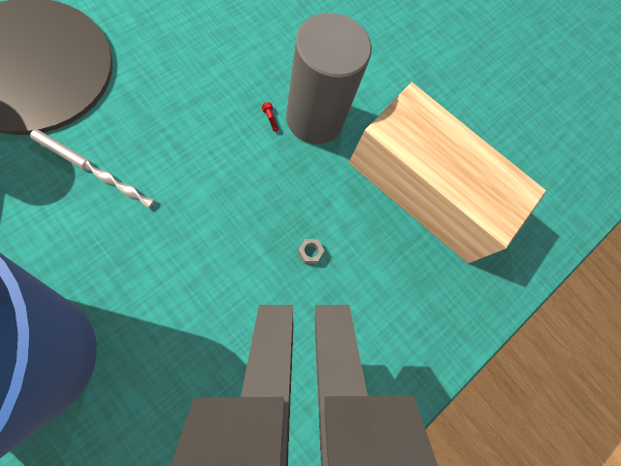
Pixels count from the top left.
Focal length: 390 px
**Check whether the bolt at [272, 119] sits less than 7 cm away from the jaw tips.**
no

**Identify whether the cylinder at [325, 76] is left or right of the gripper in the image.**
right

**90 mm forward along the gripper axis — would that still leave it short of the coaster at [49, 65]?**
yes

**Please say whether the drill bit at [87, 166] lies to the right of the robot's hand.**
no

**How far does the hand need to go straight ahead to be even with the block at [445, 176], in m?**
0.072 m

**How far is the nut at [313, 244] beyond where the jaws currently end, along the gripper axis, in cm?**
7.5 cm

